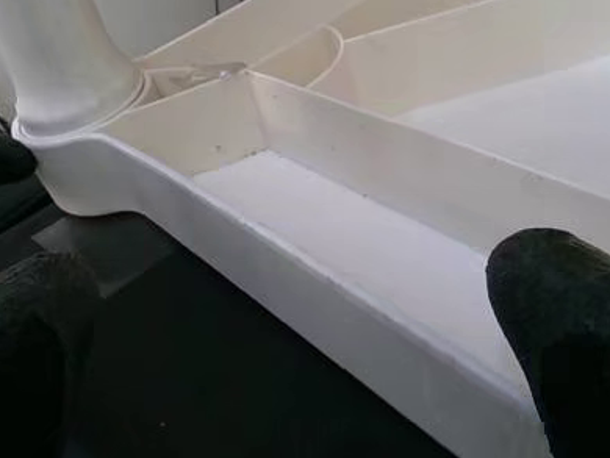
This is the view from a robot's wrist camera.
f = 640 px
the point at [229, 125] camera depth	221 millimetres
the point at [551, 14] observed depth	216 millimetres
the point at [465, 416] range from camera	113 millimetres
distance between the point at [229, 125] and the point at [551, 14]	114 millimetres
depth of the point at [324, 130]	198 millimetres
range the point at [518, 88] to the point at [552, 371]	160 millimetres
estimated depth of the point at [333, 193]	201 millimetres
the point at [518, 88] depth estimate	224 millimetres
